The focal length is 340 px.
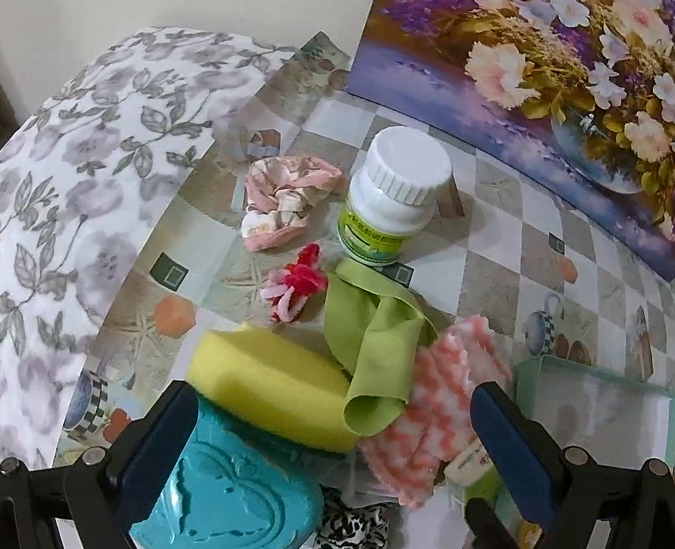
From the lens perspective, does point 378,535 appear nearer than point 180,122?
Yes

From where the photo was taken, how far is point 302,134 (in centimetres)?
30.9

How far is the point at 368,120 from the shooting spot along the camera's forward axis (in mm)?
337

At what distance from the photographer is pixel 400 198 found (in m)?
0.186

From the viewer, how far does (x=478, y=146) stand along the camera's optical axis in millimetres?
349

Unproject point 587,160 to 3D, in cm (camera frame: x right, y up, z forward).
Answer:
(29.6, 13.9, 30.6)

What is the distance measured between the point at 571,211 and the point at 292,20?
0.441m

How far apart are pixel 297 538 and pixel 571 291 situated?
1.094 ft

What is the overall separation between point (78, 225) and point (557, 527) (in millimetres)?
340

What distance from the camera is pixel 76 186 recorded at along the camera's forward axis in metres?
0.244

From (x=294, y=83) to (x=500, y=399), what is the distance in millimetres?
351

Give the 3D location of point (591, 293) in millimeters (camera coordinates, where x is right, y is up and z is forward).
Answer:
(283, -17, 300)

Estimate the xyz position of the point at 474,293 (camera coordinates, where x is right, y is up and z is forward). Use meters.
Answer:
(0.116, -0.015, 0.271)

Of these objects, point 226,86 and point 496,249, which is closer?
point 496,249

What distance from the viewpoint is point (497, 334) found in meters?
0.259

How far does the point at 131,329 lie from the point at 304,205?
0.506 feet

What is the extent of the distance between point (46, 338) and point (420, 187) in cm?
28.5

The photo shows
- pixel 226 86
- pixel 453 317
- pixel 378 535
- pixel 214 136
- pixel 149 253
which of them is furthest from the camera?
pixel 226 86

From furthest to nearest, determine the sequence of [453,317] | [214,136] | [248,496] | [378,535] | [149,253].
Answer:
[214,136], [453,317], [149,253], [378,535], [248,496]

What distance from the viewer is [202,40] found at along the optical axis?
1.202 feet

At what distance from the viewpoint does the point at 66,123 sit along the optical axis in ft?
0.897

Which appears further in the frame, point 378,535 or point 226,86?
point 226,86

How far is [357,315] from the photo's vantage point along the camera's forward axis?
21.3 centimetres
